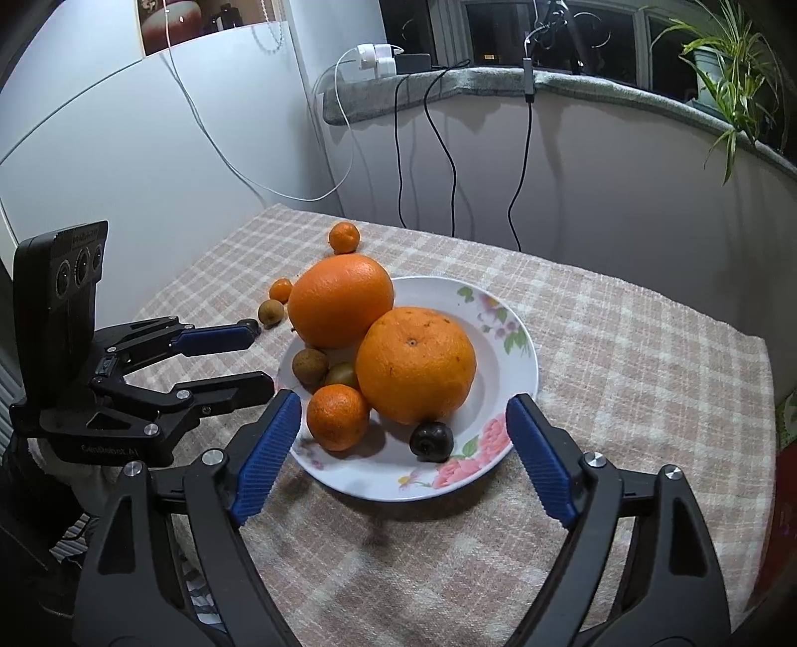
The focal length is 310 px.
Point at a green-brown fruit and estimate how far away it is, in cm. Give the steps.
Position in the image: (311, 365)
Edge pixels: (297, 353), (323, 379)
Span in the image = √((323 − 297)² + (379 − 353)²) = 37 px
Real span ≈ 2.5 cm
Distance = focal length × real span / span in the image = 310 × 2.5 / 37 = 20.9 cm
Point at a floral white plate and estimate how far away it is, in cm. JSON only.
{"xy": [380, 470], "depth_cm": 15.9}
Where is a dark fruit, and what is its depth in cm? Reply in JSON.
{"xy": [433, 439], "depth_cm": 15.5}
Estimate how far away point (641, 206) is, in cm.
31.9
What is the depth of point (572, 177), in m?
0.366
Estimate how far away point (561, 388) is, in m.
0.196
